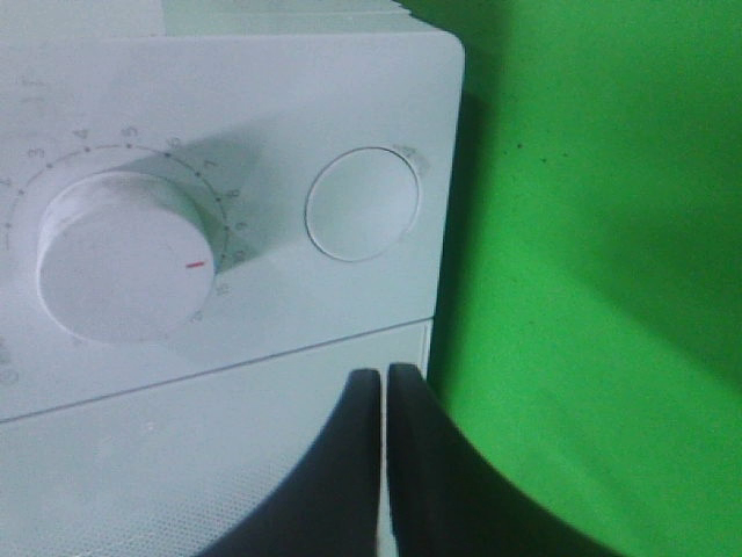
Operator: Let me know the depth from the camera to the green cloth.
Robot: roughly 150 mm
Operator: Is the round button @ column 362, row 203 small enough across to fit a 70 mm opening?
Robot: yes
